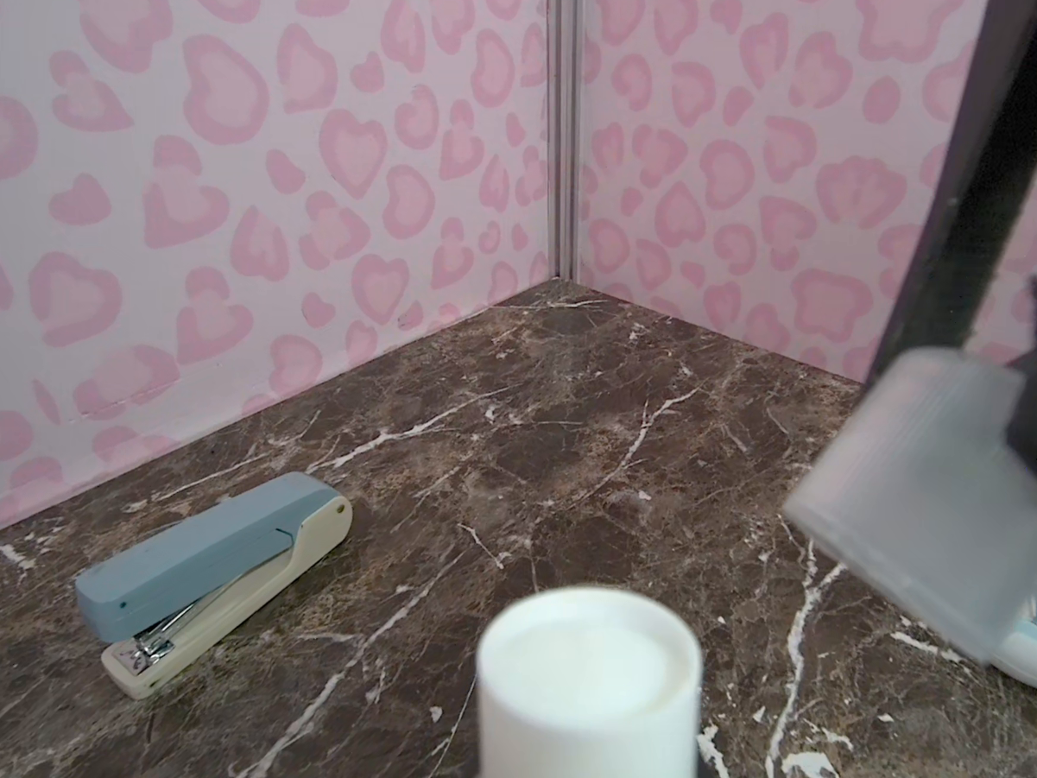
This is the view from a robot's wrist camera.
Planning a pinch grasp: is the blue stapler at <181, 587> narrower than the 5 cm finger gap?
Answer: no
